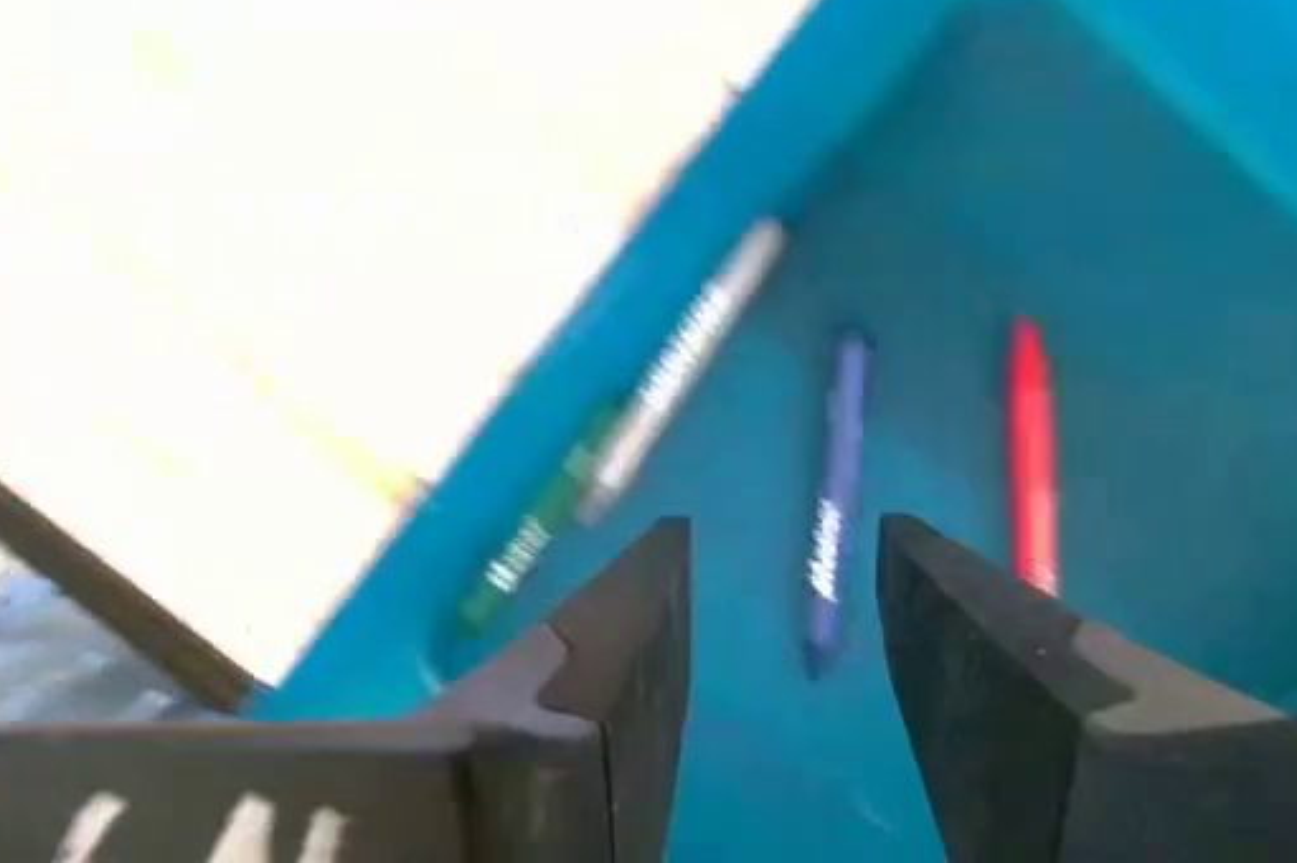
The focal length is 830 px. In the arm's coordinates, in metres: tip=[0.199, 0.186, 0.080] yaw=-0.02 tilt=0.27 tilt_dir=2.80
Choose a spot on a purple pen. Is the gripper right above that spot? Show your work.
Purple pen: at (843, 445)
Spot straight below the gripper: (859, 393)
Error right in the picture ≈ -0.003 m
Error up in the picture ≈ -0.012 m
Picture right, in the arm's axes = (cos(yaw), sin(yaw)) = (cos(-0.02), sin(-0.02)) = (1.000, -0.020)
Picture up, in the arm's axes = (-sin(yaw), cos(yaw)) = (0.020, 1.000)
Move = error right × picture right + error up × picture up = -0.003 × (1.000, -0.020) + (-0.012) × (0.020, 1.000) = (-0.003, -0.012) m
Target = tip + move = (0.199, 0.186) + (-0.003, -0.012) = (0.196, 0.174) m
Distance to move = √((-0.003)² + (-0.012)²) = 0.012 m
Lined up (within 0.02 m)? 0.012 < 0.02, so yes
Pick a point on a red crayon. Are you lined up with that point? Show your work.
Red crayon: at (1031, 442)
Spot straight below the gripper: (859, 393)
Error right in the picture ≈ 0.038 m
Error up in the picture ≈ -0.009 m
Picture right, in the arm's axes = (cos(yaw), sin(yaw)) = (cos(-0.02), sin(-0.02)) = (1.000, -0.020)
Picture up, in the arm's axes = (-sin(yaw), cos(yaw)) = (0.020, 1.000)
Move = error right × picture right + error up × picture up = 0.038 × (1.000, -0.020) + (-0.009) × (0.020, 1.000) = (0.038, -0.010) m
Target = tip + move = (0.199, 0.186) + (0.038, -0.010) = (0.237, 0.176) m
Distance to move = √(0.038² + (-0.010)²) = 0.039 m
Lined up (within 0.02 m)? 0.039 ≥ 0.02, so no
